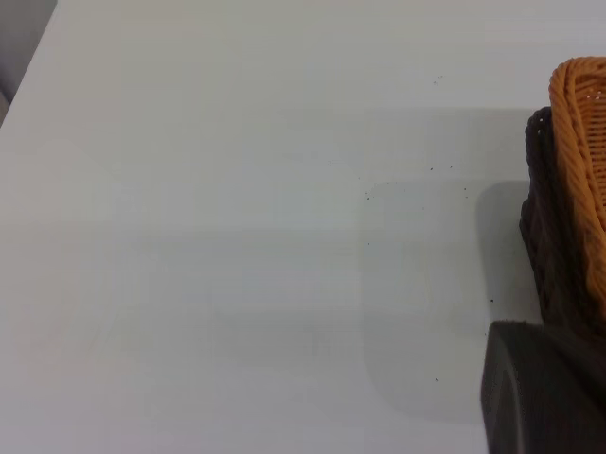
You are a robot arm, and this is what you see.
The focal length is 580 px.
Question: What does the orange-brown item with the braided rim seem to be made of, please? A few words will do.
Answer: Woven wicker or similar strands

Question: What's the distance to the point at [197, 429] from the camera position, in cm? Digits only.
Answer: 40

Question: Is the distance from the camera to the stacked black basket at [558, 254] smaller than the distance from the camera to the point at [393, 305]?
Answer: Yes

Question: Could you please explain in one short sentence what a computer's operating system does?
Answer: It manages the computer's hardware and lets other programs run.

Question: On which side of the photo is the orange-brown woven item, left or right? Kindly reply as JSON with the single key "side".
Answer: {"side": "right"}

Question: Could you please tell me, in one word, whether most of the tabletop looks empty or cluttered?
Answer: Empty

